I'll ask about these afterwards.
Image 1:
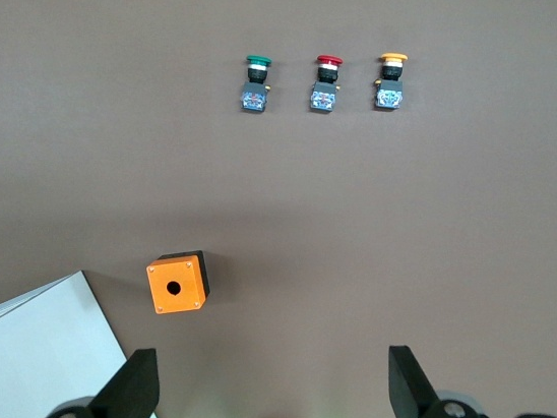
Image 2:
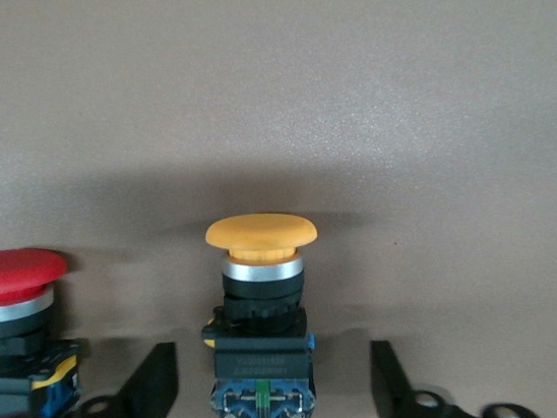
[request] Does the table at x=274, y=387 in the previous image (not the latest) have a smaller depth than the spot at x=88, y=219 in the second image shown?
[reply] No.
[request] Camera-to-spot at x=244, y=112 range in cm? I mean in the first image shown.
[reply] 61.8cm.
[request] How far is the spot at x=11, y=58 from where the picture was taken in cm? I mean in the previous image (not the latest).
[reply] 62.9cm.
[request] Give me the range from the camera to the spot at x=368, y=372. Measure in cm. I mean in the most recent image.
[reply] 16.5cm.
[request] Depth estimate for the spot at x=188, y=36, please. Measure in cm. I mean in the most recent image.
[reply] 15.4cm.
